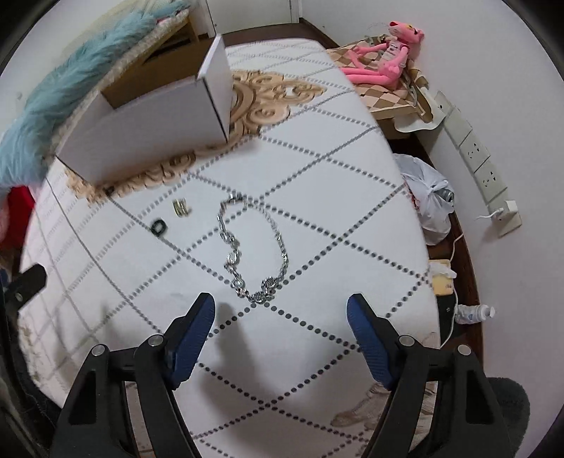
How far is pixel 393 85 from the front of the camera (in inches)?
20.23

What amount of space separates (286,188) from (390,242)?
3.22 inches

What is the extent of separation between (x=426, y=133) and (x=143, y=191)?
2.577ft

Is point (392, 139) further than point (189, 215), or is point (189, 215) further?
point (392, 139)

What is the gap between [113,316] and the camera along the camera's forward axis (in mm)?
129

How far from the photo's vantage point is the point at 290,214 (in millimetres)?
144

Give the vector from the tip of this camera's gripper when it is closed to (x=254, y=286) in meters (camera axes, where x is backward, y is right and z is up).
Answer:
(-0.001, -0.017, 0.008)

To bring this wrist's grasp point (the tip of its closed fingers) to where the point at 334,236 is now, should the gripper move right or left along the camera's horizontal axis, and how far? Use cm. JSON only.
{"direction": "right", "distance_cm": 3.3}

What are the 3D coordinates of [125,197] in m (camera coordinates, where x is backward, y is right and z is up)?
(-0.167, -0.149, 0.040)

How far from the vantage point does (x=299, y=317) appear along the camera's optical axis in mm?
122

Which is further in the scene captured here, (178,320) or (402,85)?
(402,85)

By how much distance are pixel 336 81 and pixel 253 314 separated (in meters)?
0.254

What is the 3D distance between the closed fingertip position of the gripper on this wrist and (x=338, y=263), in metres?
0.041

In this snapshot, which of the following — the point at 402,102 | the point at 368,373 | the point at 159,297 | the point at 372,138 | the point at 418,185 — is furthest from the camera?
the point at 402,102

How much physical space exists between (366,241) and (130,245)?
0.592ft

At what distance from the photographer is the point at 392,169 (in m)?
0.150

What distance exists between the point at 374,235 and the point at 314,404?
0.114m

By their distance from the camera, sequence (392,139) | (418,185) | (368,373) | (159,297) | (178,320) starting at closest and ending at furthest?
(178,320) → (368,373) → (159,297) → (418,185) → (392,139)

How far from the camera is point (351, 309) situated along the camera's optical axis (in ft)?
0.333

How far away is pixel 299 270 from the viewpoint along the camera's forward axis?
0.430 ft

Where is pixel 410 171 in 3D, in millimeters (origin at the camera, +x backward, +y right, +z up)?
(-491, 349, 183)

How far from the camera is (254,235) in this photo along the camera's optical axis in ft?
0.464

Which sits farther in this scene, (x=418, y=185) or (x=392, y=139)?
(x=392, y=139)

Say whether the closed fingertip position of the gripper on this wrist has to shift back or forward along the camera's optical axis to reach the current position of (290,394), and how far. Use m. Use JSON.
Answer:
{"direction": "back", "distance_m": 0.024}

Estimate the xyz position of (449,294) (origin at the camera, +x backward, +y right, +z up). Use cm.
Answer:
(-45.5, 47.0, -15.3)

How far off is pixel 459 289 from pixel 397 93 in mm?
649

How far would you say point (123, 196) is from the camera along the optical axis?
0.168 meters
